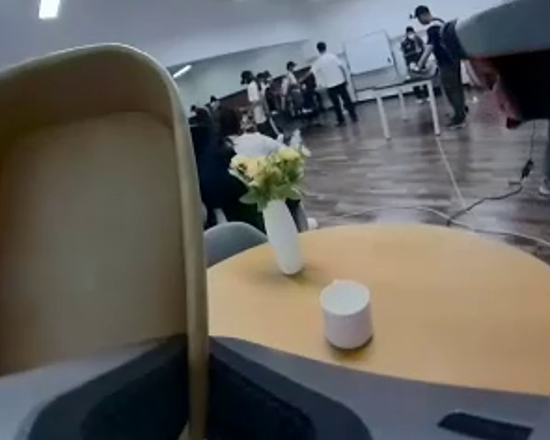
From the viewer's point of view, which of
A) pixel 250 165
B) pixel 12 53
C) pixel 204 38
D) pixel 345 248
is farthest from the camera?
pixel 204 38

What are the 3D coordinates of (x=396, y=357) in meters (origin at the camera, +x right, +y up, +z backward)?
(0.219, -0.235, -0.480)

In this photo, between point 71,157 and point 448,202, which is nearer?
point 71,157

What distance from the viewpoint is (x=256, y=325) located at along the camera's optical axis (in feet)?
2.049

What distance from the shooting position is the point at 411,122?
15.352 feet

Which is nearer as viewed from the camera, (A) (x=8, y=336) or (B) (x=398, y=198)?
(A) (x=8, y=336)

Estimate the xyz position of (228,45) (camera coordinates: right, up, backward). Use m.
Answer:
(-0.706, 3.230, -4.642)

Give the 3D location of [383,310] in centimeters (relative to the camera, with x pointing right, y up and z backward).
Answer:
(22.4, -18.2, -58.2)

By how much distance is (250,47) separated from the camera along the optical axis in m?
4.925

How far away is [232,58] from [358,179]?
3.417m

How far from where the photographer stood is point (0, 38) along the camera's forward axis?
2.104m

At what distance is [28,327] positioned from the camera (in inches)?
4.05

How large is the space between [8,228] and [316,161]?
4.276m

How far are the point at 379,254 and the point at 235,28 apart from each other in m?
5.401

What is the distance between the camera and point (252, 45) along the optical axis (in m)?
4.937

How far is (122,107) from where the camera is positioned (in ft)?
0.382

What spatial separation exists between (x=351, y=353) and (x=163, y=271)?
48.8 cm

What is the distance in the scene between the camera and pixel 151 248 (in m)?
0.119

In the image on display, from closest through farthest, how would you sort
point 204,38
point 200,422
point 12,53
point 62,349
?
point 200,422, point 62,349, point 12,53, point 204,38

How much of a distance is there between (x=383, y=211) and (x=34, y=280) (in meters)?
2.625

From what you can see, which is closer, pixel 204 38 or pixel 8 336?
pixel 8 336

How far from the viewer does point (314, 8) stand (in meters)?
5.434

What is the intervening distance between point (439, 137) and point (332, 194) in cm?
193.4
